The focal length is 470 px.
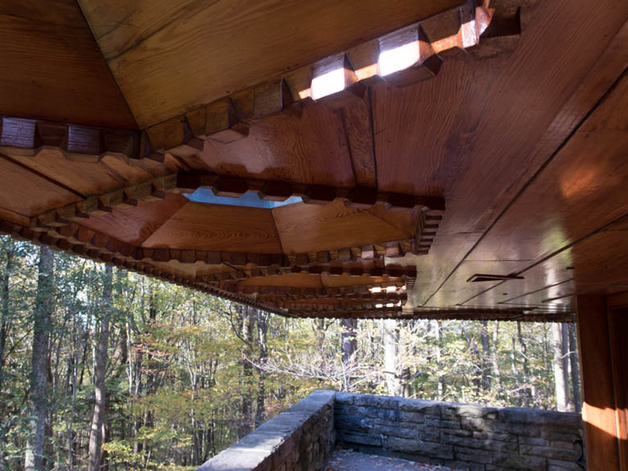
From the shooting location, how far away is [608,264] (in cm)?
255

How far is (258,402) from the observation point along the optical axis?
45.0 ft

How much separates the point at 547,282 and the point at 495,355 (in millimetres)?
13729

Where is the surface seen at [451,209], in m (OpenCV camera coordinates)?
(0.48, -0.09, 1.71)

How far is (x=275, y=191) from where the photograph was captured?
1496 mm

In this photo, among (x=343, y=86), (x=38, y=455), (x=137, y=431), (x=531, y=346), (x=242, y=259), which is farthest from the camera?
(x=531, y=346)

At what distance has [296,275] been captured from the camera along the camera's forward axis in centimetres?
388

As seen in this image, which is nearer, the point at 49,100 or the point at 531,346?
the point at 49,100

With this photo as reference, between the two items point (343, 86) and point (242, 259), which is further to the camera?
point (242, 259)

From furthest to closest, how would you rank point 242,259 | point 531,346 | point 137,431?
point 531,346 > point 137,431 > point 242,259

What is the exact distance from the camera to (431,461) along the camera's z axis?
6.54 m

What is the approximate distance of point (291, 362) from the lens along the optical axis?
1210cm

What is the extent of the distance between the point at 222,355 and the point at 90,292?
13.1ft

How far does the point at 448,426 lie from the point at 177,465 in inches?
386

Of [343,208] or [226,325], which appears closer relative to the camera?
[343,208]

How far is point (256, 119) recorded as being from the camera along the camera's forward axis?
990mm

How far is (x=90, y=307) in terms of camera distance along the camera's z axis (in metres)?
11.3

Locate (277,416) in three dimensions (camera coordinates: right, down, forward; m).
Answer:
(-0.39, 1.87, 4.90)

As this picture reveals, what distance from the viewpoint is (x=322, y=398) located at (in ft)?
21.8

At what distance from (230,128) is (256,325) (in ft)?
44.9

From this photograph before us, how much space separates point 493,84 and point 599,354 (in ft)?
12.4

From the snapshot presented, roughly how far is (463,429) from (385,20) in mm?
6620

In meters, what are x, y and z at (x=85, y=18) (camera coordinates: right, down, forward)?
(-0.45, -0.43, 0.88)
